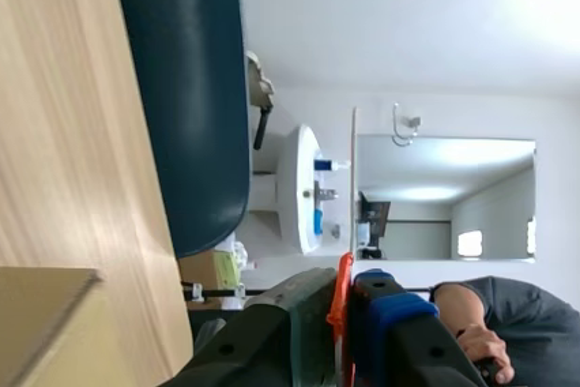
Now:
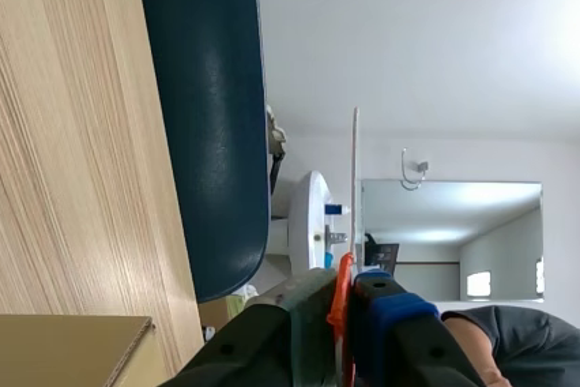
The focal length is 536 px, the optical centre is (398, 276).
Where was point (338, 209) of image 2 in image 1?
[327, 164]
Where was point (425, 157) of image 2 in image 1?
[417, 112]
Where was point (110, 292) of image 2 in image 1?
[75, 245]
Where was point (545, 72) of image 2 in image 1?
[542, 25]
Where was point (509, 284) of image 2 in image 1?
[500, 243]
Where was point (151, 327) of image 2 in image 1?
[96, 281]
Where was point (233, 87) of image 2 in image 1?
[209, 27]
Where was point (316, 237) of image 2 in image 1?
[305, 194]
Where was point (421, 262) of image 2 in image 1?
[412, 220]
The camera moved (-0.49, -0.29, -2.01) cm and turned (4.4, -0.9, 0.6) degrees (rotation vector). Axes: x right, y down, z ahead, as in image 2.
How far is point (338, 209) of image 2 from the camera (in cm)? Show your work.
Match in image 1: (327, 164)
Lens distortion: small
Without the rotation = (327, 164) rotated by (-4.4, 0.9, -0.6) degrees = (335, 207)
Shift in x = 335 - 338 = -3 px, too small to triangulate
Depth by eye ≈ 264.1 cm
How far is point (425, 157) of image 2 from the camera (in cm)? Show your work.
Match in image 1: (417, 112)
Lens distortion: small
Without the rotation = (417, 112) rotated by (-4.4, 0.9, -0.6) degrees = (423, 156)
Shift in x = 423 - 425 = -2 px, too small to triangulate
Depth by eye ≈ 274.4 cm
